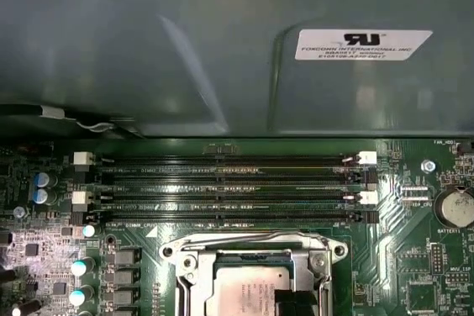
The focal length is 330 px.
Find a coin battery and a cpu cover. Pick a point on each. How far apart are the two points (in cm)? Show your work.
Coin battery: pixel (460, 207), depth ~ 18.1 cm
Cpu cover: pixel (198, 302), depth ~ 17.3 cm
Gap in the image plane ~ 15.0 cm
Depth gap = 18.1 - 17.3 = 0.8 cm
Straight-line distance = sqrt(gap in the image plane**2 + depth gap**2) = sqrt(15.0**2 + 0.8**2) = 15.0 cm
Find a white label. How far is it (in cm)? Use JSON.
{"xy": [363, 44], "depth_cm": 7.9}
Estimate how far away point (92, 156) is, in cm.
17.1
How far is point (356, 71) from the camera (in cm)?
9.7
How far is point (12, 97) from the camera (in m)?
0.125
